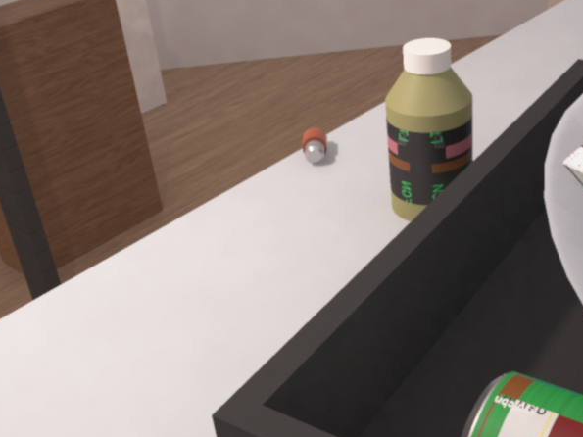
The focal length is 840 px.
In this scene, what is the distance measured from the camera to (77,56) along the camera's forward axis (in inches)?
83.30

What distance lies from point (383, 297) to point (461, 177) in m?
0.10

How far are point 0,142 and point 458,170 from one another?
1.41 m

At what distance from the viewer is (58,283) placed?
196.5 centimetres

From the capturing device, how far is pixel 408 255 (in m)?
0.41

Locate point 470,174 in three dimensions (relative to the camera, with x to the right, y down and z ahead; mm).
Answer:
(100, -24, 466)

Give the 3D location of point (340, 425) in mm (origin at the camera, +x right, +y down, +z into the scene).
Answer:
(23, 95, 388)

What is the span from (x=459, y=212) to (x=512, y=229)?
9.0 cm

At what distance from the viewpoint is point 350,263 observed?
53.8 cm

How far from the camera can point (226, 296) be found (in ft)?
1.72

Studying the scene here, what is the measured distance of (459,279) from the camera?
1.526 ft

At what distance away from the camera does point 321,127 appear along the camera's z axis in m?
2.83

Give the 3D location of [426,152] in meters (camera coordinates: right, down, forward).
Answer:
(0.087, -0.042, 0.538)

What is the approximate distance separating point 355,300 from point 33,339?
22.5cm

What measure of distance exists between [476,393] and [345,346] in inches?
3.51

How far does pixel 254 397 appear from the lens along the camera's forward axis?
1.096ft

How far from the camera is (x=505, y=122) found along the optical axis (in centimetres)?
68.5
